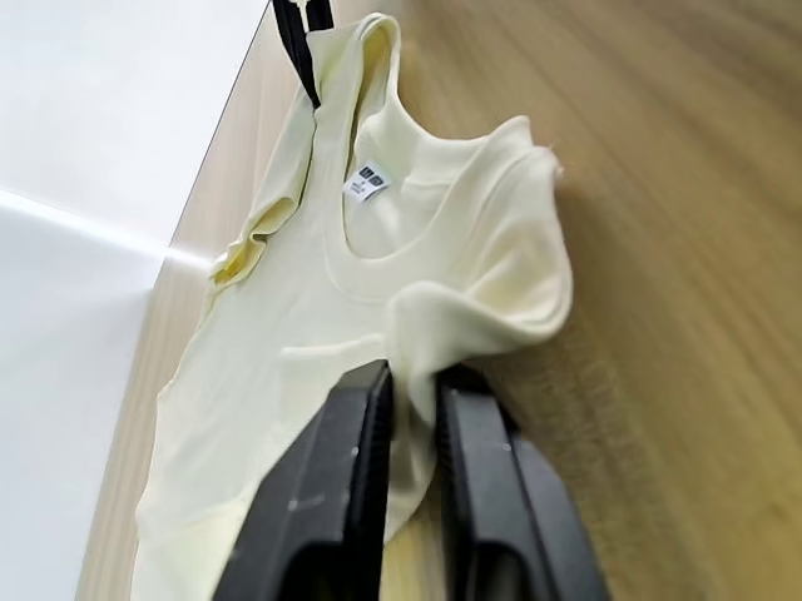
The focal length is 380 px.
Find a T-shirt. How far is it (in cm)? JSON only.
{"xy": [466, 197], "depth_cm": 10.8}
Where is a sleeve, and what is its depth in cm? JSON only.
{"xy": [277, 200], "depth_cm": 26.4}
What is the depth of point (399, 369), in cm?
9.0
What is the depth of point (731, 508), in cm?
6.7
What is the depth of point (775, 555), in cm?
6.1
